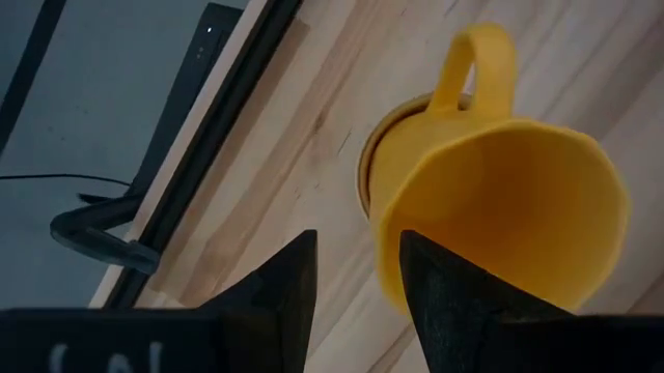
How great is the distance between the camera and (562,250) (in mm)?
140

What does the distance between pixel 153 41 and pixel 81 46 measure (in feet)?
0.880

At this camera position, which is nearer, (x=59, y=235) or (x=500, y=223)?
(x=500, y=223)

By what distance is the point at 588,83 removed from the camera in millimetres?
273

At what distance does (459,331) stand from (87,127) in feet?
4.830

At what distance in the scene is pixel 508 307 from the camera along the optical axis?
6.0cm

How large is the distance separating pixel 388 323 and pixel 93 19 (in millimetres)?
1388

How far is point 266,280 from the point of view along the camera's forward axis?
0.231 feet

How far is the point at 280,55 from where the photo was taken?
293mm

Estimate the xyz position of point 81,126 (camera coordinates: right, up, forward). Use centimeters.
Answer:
(-91.3, 22.8, 119.9)

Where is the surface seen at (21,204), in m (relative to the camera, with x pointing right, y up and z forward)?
(-1.199, -0.056, 1.273)

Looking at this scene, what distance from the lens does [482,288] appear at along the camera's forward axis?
67 millimetres

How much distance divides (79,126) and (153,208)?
3.913 ft

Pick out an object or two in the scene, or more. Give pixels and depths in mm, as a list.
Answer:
- handle (478, 57): 117 mm

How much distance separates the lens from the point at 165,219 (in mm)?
311

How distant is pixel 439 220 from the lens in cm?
19.8

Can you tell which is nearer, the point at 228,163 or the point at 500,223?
the point at 500,223

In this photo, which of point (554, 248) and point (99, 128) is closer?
point (554, 248)
